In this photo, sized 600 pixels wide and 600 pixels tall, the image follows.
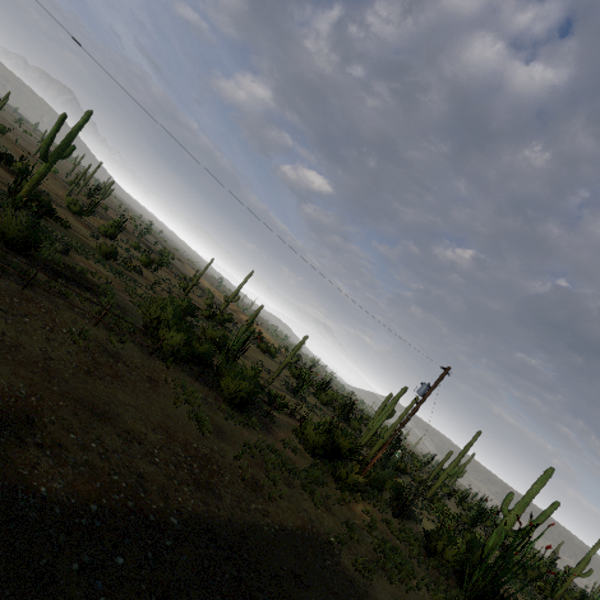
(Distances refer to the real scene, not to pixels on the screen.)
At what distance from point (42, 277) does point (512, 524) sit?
81.2 feet

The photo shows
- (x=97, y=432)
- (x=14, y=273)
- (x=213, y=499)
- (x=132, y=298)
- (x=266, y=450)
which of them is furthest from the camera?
(x=132, y=298)

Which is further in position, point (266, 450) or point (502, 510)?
point (502, 510)

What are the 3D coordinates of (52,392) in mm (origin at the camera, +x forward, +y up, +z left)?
(8375, -1991, 5241)

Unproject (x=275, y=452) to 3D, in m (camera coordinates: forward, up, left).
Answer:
(16.26, -6.28, 1.02)

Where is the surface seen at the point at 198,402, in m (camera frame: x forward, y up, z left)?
(15.07, -3.93, 3.84)

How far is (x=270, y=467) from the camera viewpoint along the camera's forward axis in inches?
560

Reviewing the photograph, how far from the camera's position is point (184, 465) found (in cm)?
1010

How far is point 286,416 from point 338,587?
15.3 meters

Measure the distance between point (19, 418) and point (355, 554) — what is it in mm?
11725

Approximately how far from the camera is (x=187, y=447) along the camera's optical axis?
11242 mm

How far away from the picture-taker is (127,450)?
8.67m

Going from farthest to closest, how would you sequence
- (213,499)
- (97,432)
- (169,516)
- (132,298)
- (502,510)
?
(132,298) → (502,510) → (213,499) → (97,432) → (169,516)

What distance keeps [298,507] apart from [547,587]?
4465 cm

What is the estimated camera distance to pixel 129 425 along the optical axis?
981 centimetres

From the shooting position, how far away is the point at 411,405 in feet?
109

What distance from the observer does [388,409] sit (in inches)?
1301

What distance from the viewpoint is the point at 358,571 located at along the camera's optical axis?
492 inches

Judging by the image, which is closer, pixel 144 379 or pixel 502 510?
pixel 144 379

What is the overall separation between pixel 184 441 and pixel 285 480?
527 cm

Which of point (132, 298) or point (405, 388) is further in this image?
point (405, 388)

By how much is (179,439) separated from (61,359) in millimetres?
3798

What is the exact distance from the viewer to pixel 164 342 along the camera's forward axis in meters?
15.9
